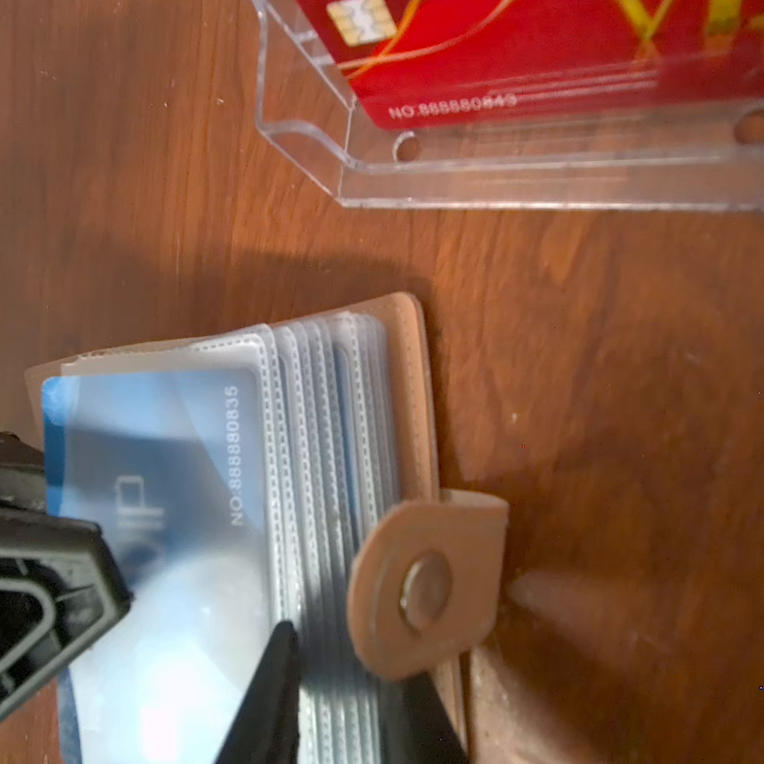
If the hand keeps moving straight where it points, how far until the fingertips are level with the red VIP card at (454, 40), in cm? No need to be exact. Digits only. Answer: 3
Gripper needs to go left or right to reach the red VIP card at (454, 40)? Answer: right
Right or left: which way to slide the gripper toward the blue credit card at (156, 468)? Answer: left
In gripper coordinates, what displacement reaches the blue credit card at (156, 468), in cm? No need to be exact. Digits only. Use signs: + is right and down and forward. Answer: [-4, -2, 3]
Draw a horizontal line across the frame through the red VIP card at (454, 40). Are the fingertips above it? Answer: no
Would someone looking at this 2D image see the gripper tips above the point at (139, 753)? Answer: yes
